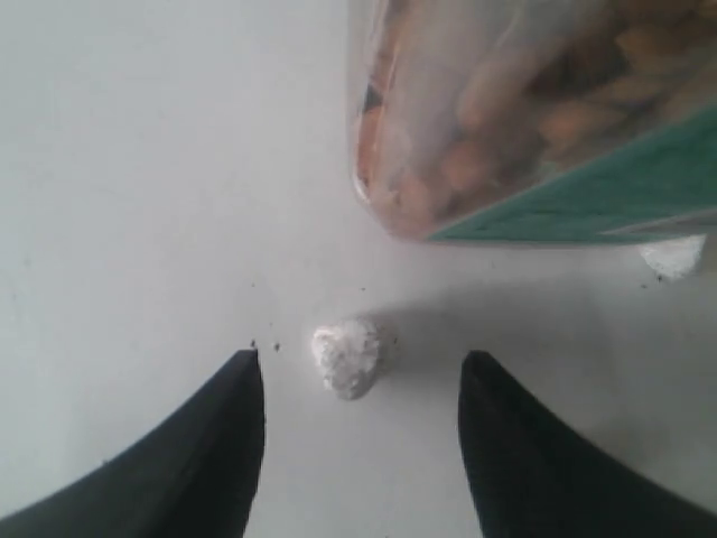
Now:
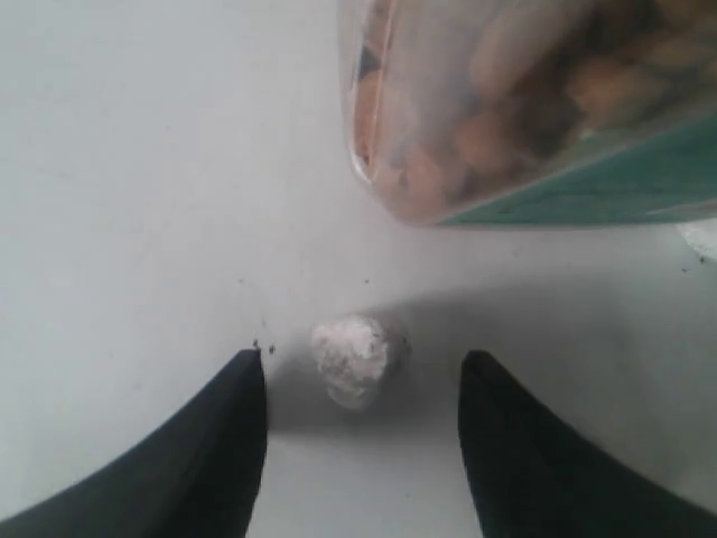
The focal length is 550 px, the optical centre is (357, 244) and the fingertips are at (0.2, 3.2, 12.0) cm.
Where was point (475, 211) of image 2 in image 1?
[457, 227]
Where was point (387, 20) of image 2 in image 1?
[390, 64]
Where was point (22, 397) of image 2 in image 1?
[58, 381]
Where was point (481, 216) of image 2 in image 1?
[462, 232]
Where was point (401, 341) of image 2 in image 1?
[392, 339]
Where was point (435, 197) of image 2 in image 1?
[424, 215]
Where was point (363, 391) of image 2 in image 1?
[356, 382]
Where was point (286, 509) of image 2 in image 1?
[285, 491]
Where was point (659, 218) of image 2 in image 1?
[618, 238]
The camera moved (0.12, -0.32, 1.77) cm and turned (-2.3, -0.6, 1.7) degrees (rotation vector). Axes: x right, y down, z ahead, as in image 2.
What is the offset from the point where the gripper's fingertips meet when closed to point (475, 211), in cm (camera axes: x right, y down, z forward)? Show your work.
Same point in image 1: (457, 227)
Lens distortion: small, but the point shifts too little to triangulate reliably
Depth ~ 10.0 cm
Right of the camera = (x - centre x) * depth / focal length = (475 - 357) * 10.0 / 550 = 2.1 cm
Down from the camera = (y - centre y) * depth / focal length = (211 - 244) * 10.0 / 550 = -0.6 cm
Offset = (right, down, depth) - fingertips = (2.1, -0.6, 10.0) - (0.2, 3.2, 12.0) = (1.9, -3.8, -2.0) cm
Would the fingertips close on that exact spot? no
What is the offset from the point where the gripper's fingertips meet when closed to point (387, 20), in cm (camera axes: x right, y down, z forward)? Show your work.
Same point in image 1: (390, 64)
Lens distortion: small
Corrected for the turn = (390, 64) rotated by (2.3, 0.6, -1.7) degrees = (391, 38)
Disparity in y = 38 - 20 = 18 px
Pixels from centre = 38 - 244 = -206 px
Depth = (focal length * move down - pixels from centre * move ahead) / disparity = (550 * (-0.32) - (-206) * 1.77) / 18 = (-176 - (-364.62)) / 18 = 188.62 / 18 = 10.5 cm
Right of the camera = (x - centre x) * depth / focal length = (387 - 357) * 10.5 / 550 = 0.6 cm
Down from the camera = (y - centre y) * depth / focal length = (20 - 244) * 10.5 / 550 = -4.3 cm
Offset = (right, down, depth) - fingertips = (0.6, -4.3, 10.5) - (0.2, 3.2, 12.0) = (0.4, -7.5, -1.5) cm
Would the fingertips close on that exact spot? no
